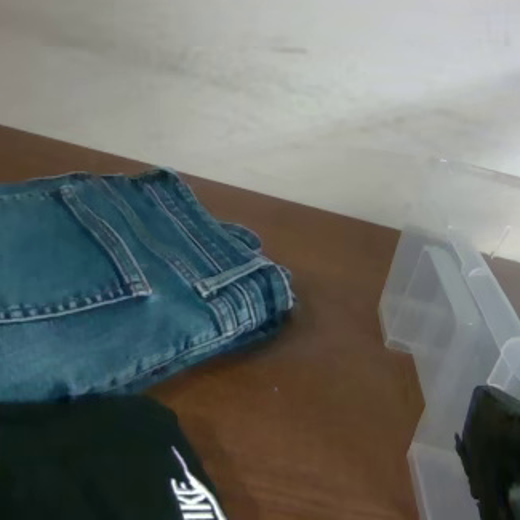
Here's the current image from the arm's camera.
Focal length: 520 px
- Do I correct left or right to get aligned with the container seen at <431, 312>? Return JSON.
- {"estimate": "right"}
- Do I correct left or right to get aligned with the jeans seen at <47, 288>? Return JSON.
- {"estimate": "left"}
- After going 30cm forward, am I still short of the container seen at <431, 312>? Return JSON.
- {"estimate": false}
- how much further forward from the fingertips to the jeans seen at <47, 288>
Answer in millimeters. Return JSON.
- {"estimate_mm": 194}
